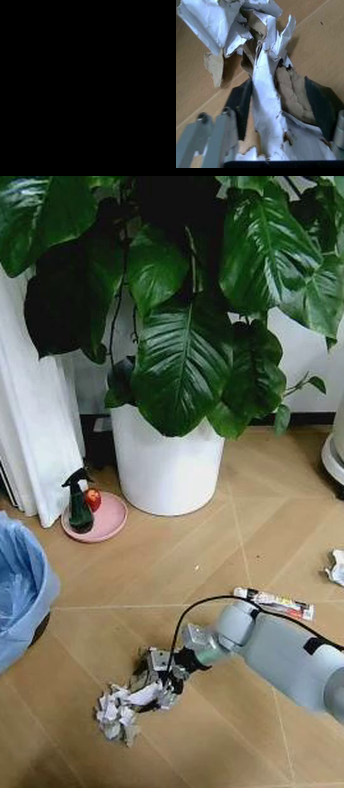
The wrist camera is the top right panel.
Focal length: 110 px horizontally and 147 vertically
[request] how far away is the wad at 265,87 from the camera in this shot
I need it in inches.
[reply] 4.3in
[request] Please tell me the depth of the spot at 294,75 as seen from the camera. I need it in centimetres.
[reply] 13.7cm
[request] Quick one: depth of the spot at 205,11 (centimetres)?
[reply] 9.0cm
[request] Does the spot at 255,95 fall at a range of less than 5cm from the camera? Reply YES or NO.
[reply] NO
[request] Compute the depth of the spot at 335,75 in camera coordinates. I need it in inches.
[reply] 5.2in
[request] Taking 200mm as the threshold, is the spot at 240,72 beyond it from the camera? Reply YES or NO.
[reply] NO
